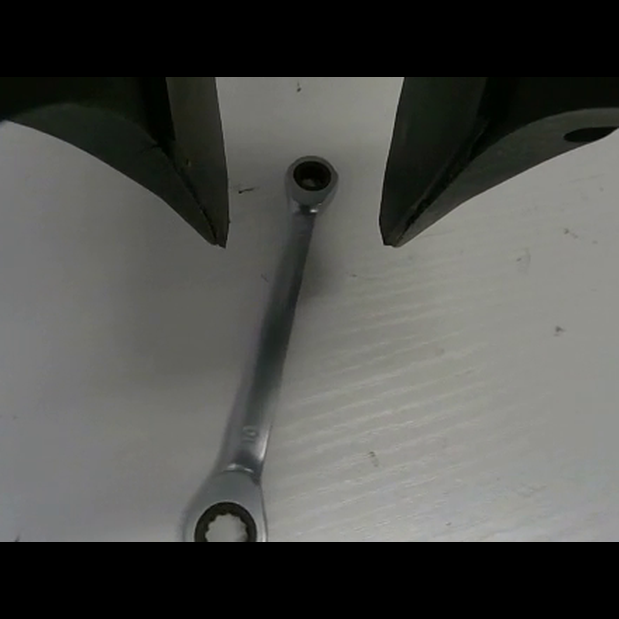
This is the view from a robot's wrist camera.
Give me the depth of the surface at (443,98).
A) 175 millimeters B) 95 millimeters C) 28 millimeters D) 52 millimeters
B

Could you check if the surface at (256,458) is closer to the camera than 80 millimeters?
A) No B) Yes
A

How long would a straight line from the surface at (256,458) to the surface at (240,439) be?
7 millimeters

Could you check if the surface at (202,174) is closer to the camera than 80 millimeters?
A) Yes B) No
B

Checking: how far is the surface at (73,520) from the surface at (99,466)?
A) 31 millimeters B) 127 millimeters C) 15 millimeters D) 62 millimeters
C

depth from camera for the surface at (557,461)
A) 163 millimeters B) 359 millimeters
A

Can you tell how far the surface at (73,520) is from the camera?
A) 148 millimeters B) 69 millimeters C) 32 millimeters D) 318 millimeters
A

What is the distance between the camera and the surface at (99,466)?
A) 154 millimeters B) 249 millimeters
A

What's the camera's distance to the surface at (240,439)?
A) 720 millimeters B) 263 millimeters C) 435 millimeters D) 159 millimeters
D

